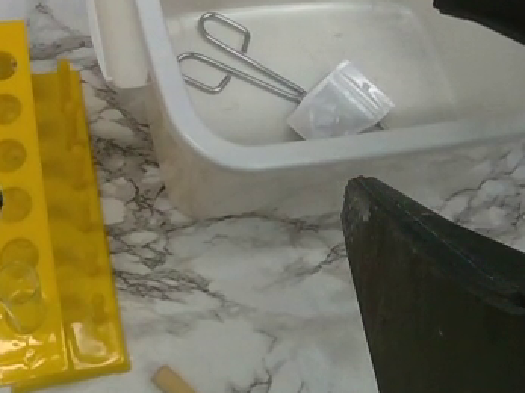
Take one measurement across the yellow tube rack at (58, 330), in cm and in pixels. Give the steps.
True span ≈ 24.4 cm
Edge pixels: (2, 22), (64, 383)
Span in pixels = √((64 − 2)² + (383 − 22)²) = 366 px
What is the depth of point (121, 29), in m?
0.348
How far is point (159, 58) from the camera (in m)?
0.310
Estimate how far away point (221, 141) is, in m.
0.296
